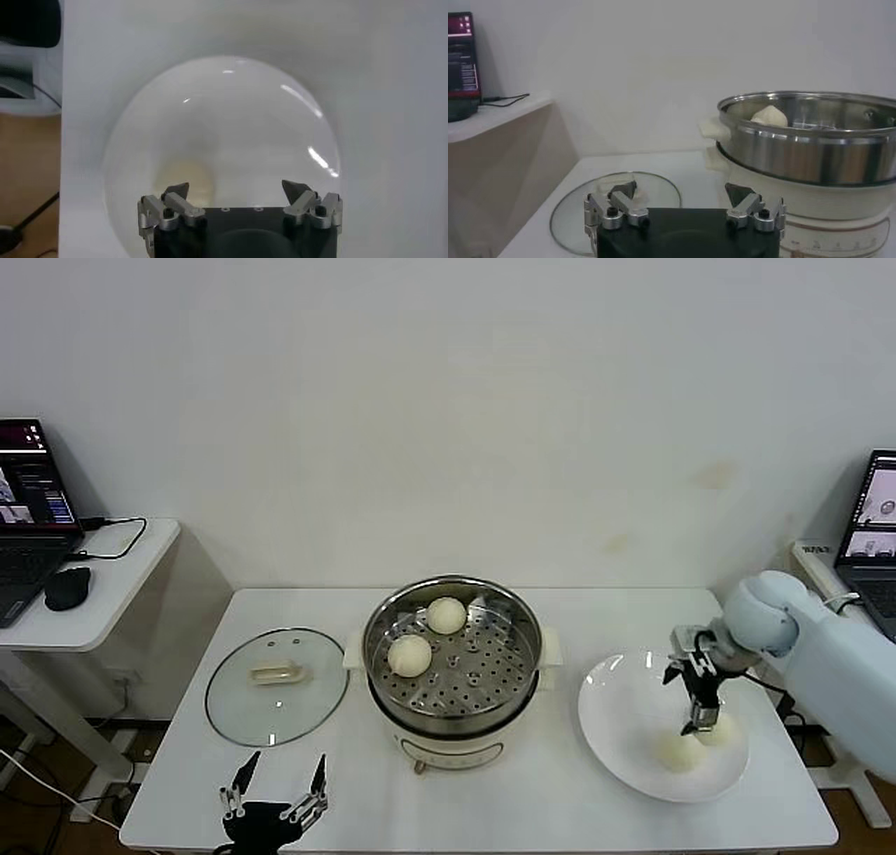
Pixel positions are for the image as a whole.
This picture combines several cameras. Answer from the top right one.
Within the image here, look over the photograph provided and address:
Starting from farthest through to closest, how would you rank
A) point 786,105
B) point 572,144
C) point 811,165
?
point 572,144 > point 786,105 > point 811,165

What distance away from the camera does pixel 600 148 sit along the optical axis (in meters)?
0.79

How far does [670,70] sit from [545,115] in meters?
0.44

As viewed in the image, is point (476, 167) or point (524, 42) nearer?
point (524, 42)

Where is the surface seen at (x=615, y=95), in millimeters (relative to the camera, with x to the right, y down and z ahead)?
(-181, -108, 725)

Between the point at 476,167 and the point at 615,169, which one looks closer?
the point at 615,169

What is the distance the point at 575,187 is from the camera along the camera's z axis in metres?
0.60

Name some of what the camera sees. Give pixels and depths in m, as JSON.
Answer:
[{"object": "cover", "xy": [658, 191], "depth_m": 0.562}]

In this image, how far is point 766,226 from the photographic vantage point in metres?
0.14

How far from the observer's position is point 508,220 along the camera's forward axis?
2.944 ft

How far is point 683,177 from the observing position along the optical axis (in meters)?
0.62

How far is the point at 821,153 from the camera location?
283 millimetres

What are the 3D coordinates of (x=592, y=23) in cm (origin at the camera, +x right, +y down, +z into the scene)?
(-23.2, -30.6, 65.9)

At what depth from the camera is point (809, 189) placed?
0.989 ft

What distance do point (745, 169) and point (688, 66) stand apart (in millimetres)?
430

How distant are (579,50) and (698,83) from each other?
0.37m

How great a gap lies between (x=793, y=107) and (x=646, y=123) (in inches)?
17.05

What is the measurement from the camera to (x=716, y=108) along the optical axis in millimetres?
732
